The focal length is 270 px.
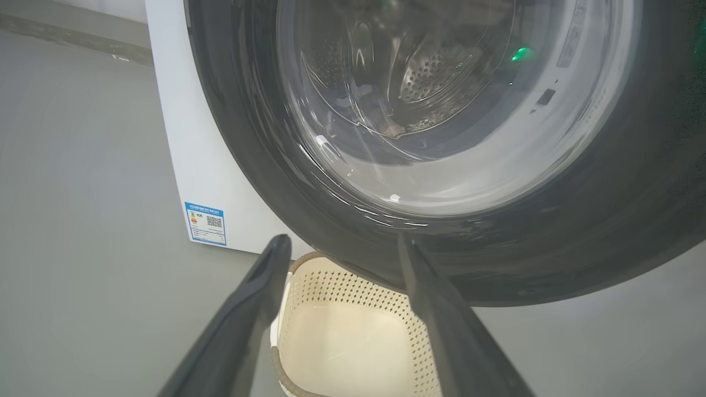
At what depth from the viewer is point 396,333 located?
51.6cm

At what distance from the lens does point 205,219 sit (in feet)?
1.54

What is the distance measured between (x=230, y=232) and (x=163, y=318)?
0.17 m

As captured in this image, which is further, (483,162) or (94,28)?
(94,28)

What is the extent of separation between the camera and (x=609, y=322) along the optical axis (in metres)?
0.68

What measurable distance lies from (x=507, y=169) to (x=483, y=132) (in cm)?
7.1

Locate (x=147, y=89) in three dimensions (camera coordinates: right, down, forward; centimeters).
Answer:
(-65.3, -33.2, 83.0)

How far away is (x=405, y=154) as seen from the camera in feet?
1.33

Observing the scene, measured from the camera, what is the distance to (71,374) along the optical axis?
0.34m

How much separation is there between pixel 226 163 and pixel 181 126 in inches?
2.88

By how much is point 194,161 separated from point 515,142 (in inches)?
18.16

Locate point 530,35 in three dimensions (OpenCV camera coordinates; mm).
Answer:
(200, -179, 294)

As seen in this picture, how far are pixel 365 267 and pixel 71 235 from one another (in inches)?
21.72

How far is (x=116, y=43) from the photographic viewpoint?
0.85 meters

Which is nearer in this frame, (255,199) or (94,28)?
(255,199)

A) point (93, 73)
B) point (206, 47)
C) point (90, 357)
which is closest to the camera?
point (206, 47)

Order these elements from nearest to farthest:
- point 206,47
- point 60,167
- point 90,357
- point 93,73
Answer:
1. point 206,47
2. point 90,357
3. point 60,167
4. point 93,73

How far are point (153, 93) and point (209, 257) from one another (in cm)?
62.9

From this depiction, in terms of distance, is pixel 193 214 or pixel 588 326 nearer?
pixel 193 214

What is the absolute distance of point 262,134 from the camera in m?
0.32

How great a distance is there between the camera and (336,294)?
511 mm

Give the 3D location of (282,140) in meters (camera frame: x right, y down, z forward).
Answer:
(-0.085, -0.064, 0.324)

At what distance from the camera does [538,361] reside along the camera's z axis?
54.7 centimetres
